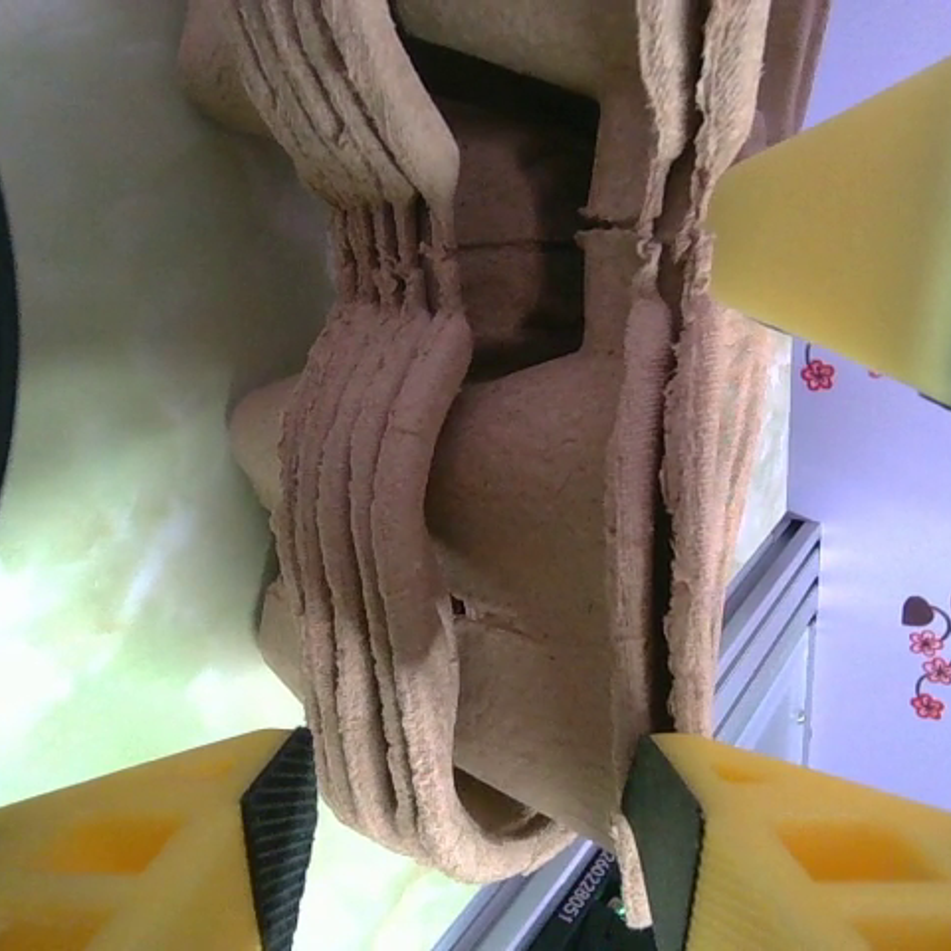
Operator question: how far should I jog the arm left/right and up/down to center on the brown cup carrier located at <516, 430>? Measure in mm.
right 5; up 31
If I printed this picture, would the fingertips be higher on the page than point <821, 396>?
no
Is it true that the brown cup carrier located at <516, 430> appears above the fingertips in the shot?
yes
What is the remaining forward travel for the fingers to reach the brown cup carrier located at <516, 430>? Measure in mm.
16
